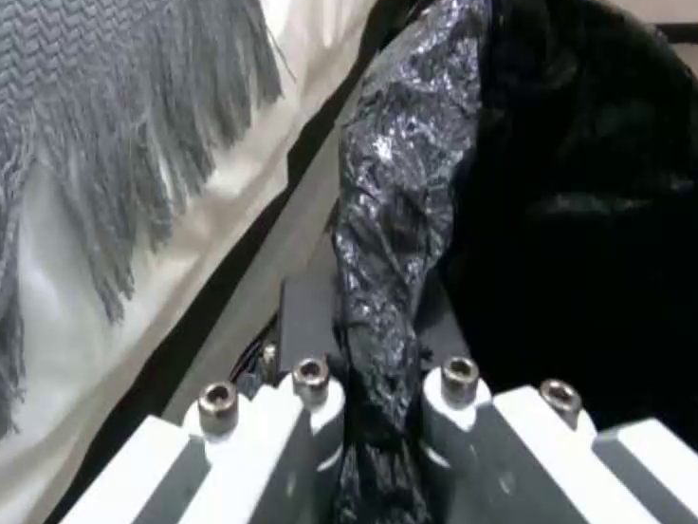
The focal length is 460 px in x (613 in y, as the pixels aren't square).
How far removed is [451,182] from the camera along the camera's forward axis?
0.114 metres

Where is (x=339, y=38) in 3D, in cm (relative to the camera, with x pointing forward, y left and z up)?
(59.0, 1.4, 21.4)

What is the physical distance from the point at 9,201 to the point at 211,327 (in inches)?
11.85

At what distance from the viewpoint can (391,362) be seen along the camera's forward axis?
0.097 metres

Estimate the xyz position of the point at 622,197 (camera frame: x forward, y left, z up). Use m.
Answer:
(0.177, -0.100, 0.018)

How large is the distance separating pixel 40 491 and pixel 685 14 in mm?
1817

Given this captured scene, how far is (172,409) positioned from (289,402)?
1.317 ft

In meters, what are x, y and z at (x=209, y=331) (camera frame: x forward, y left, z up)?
(0.485, 0.150, -0.056)

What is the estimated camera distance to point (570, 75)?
6.01 inches

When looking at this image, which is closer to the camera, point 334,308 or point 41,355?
point 334,308

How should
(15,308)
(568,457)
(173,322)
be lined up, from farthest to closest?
(173,322) → (15,308) → (568,457)

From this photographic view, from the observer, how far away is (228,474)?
72mm

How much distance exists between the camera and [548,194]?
178mm

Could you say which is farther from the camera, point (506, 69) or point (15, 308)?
point (15, 308)

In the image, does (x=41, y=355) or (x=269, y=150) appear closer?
(x=41, y=355)

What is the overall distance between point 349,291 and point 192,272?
292 millimetres

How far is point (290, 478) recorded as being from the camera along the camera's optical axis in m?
0.080

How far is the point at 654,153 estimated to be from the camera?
0.552 ft

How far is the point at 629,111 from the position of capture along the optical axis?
0.530 ft

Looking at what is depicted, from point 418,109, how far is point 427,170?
1.4cm

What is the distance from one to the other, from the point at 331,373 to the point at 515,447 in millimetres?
38

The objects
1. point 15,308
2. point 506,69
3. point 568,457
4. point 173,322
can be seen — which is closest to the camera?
point 568,457

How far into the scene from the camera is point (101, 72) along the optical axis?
0.822ft
